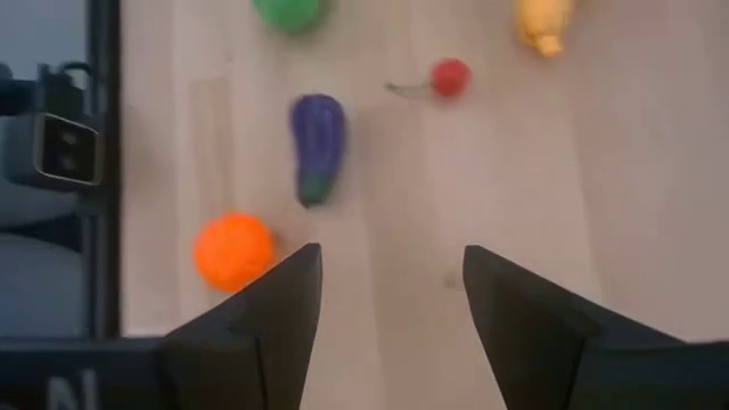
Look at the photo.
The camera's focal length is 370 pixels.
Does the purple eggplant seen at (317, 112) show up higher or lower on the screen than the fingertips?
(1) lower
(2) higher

2

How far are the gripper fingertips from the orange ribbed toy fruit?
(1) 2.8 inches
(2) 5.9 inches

2

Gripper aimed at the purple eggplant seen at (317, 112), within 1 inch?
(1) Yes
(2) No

2

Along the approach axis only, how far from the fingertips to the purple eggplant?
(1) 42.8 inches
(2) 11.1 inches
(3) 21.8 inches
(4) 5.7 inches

4

